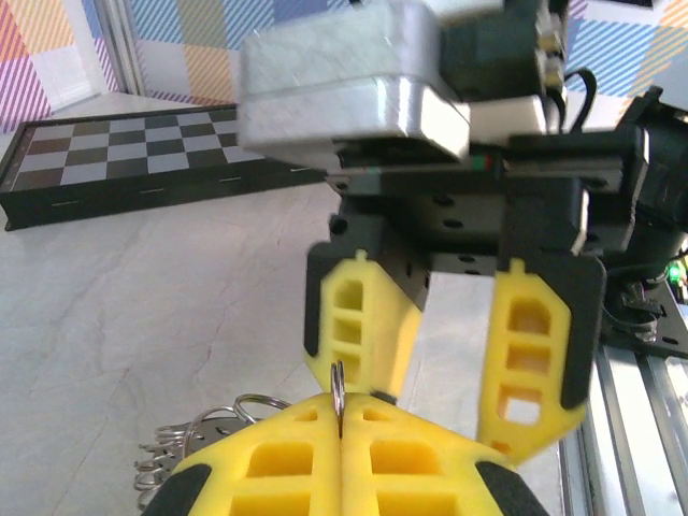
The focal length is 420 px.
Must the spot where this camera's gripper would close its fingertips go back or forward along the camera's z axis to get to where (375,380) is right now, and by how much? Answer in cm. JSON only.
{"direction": "forward", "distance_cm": 3.7}

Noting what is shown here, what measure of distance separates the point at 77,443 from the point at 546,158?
0.918 ft

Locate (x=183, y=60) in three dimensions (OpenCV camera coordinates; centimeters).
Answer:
(-27.6, -35.5, 74.9)

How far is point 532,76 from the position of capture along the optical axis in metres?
0.073

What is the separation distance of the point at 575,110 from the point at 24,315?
0.677 m

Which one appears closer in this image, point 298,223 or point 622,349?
point 622,349

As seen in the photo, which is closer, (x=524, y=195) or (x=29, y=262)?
(x=524, y=195)

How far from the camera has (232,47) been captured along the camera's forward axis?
27.86 inches

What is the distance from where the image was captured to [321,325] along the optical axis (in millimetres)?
139

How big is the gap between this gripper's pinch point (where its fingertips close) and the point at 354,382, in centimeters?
4.3

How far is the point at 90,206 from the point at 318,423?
0.426m

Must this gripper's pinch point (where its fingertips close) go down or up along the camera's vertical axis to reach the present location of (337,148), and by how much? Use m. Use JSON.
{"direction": "up", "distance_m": 0.059}

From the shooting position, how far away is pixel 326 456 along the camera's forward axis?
0.066 m

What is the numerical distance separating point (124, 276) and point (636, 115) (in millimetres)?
421

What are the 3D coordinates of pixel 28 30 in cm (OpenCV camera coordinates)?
(-44.8, -33.1, 60.6)

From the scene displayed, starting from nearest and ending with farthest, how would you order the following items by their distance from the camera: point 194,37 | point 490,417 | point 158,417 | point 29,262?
point 490,417 → point 158,417 → point 29,262 → point 194,37

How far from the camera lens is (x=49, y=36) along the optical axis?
637mm

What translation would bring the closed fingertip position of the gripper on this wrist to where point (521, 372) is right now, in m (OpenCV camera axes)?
(0.048, -0.005, 0.018)

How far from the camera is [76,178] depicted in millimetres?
407

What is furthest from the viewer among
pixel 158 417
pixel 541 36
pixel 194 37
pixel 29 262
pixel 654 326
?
pixel 194 37

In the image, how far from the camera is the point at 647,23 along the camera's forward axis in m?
0.523

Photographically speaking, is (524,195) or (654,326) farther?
(654,326)

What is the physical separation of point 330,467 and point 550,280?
0.249 ft

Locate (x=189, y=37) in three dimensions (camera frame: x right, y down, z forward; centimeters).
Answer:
(-25.5, -38.3, 72.0)

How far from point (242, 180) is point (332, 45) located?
403 mm

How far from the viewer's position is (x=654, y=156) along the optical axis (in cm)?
29.5

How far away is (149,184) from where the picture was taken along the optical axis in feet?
1.399
